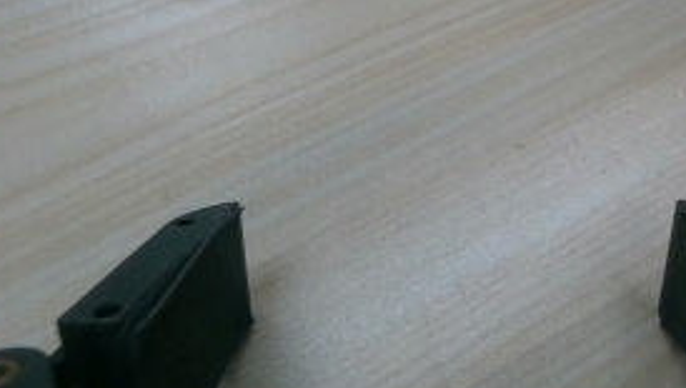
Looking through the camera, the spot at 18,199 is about 4.9in away.
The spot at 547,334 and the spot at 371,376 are 1.3in apart.
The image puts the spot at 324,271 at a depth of 4.3in.
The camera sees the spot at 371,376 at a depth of 3.9in.
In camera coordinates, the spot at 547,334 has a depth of 3.9in.
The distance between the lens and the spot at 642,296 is 3.9in.
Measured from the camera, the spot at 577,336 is 3.8in away.
